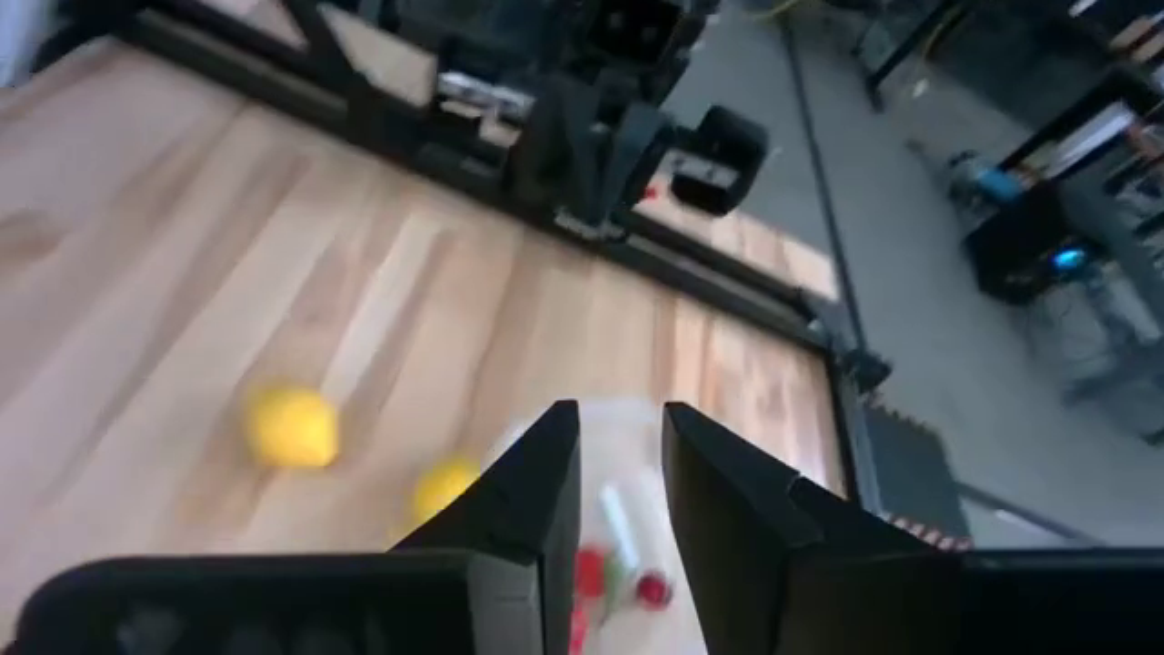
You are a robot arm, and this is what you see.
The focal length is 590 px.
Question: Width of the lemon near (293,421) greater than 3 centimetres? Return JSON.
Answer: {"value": true}

